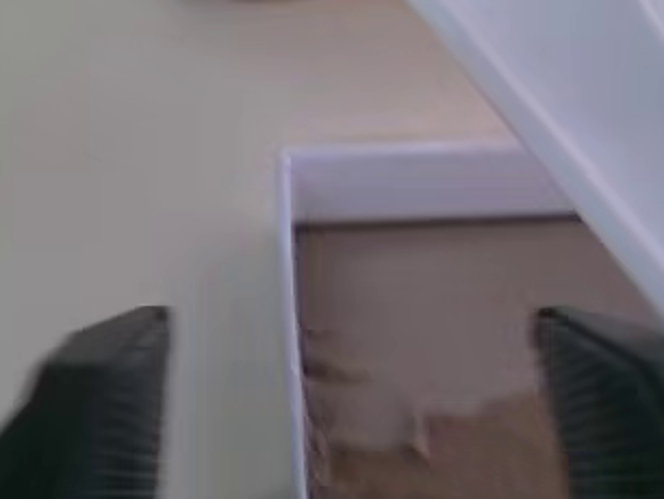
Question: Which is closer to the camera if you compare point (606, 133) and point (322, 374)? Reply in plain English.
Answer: It's point (606, 133).

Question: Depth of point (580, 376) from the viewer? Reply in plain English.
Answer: Approximately 101 millimeters.

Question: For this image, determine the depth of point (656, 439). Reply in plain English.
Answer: Its depth is about 77 millimeters.

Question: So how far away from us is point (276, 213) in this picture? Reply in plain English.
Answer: Approximately 165 millimeters.

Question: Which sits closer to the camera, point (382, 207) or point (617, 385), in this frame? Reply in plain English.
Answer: I'd say point (617, 385).

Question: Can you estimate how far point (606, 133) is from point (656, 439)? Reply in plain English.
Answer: Around 42 millimeters.

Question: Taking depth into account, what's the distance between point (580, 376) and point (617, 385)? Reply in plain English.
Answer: Somewhere around 12 millimeters.

